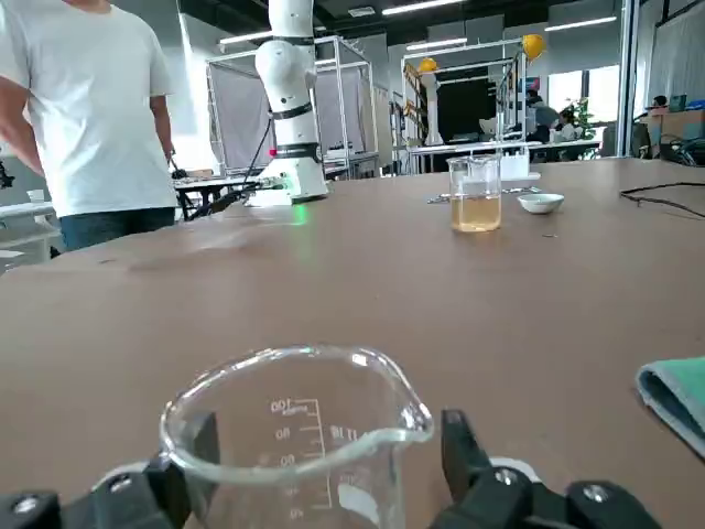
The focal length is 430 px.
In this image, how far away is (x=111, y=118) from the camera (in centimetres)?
120.3

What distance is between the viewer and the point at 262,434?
14.0 centimetres

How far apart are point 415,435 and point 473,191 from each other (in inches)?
20.17

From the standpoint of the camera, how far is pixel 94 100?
1.17m

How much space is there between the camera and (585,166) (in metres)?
1.31

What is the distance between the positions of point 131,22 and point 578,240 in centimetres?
136.8

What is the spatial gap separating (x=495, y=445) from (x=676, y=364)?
3.80 inches

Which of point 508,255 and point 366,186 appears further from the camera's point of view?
point 366,186

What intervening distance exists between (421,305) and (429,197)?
2.202ft

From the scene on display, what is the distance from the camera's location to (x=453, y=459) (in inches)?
4.78

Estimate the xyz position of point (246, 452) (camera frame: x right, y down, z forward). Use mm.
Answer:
(-35, 61, 138)

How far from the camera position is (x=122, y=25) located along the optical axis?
1216 millimetres

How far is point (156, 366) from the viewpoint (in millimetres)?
285

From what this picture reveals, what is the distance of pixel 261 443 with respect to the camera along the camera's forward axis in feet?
0.46

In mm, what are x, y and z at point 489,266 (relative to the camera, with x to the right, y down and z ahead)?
(139, 0, 437)

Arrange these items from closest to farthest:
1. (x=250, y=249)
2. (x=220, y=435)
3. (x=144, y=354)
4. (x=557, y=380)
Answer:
(x=220, y=435) < (x=557, y=380) < (x=144, y=354) < (x=250, y=249)

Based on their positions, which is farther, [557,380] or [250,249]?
[250,249]

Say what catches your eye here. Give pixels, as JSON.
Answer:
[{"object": "glass beaker", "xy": [296, 441]}]
